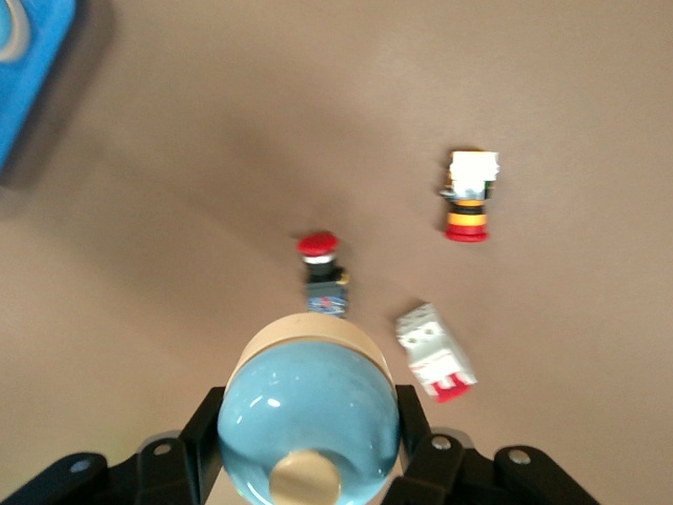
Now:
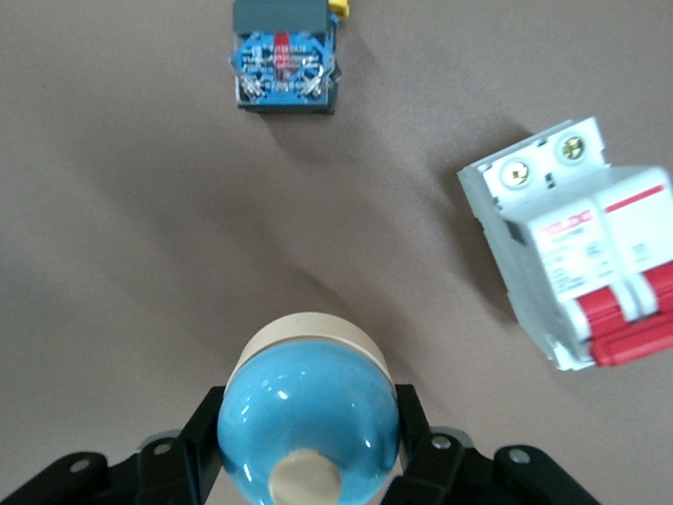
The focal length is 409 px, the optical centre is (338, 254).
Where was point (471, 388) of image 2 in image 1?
[420, 398]
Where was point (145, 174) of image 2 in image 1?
hidden
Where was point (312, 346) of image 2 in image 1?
moved
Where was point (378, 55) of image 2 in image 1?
[359, 282]
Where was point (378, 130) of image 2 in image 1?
[364, 309]
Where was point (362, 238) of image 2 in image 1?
hidden
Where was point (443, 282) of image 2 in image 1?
[400, 360]
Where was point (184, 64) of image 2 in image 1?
[282, 293]
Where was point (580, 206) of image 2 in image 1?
[425, 360]
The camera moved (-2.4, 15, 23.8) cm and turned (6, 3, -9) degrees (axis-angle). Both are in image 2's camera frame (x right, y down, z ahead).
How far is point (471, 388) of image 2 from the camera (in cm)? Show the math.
In image 1: (420, 398)
Lens distortion: small
Without the rotation = (420, 398) rotated by (-6, -3, 9) degrees = (373, 457)
Parallax in x = 373 − 471 = -98 px
Pixels from centre = 373 − 338 = 35 px
Depth = (focal length × move right − pixels from centre × move ahead) / parallax = (409 × (-2.4) − 35 × 23.8) / (-98) = (-981.6 − 833) / (-98) = -1814.6 / (-98) = 18.5 cm
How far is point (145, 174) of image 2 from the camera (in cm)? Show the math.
In image 1: hidden, so can't triangulate
Estimated depth ≈ 17.7 cm
